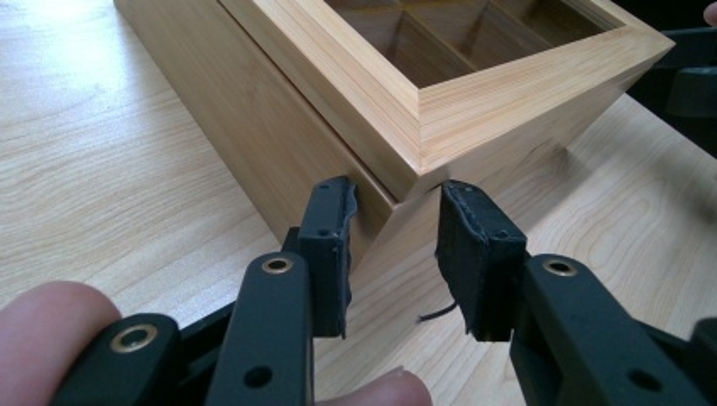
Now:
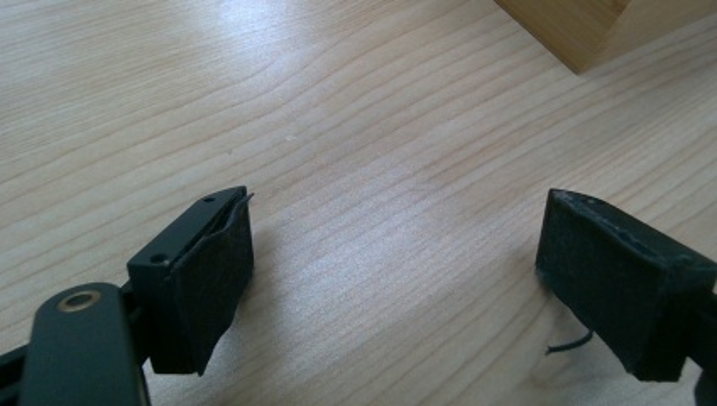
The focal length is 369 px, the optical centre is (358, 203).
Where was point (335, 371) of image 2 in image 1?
out of view
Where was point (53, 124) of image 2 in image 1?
out of view
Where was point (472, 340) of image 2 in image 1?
out of view
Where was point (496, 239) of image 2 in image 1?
out of view
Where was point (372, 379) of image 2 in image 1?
out of view
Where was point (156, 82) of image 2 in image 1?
out of view
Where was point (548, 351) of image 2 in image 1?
moved
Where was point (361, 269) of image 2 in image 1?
out of view
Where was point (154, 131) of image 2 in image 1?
out of view
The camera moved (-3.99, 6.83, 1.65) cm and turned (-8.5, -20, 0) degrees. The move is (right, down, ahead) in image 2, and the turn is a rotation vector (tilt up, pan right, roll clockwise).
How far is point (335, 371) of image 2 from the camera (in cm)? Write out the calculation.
Match in image 1: out of view, so can't triangulate
Estimated depth ≈ 9.2 cm
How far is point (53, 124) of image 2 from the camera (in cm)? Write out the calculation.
Match in image 1: out of view, so can't triangulate
Estimated depth ≈ 12.7 cm
